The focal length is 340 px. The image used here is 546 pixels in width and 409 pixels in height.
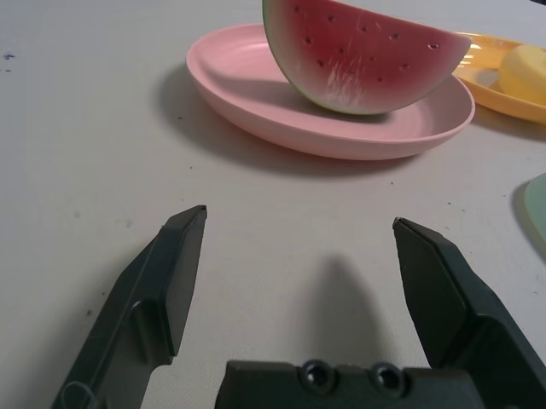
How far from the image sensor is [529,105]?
0.245 m

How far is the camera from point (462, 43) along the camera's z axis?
18.8 centimetres

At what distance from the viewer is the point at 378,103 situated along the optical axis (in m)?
0.224

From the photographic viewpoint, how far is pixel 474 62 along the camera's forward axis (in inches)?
13.21
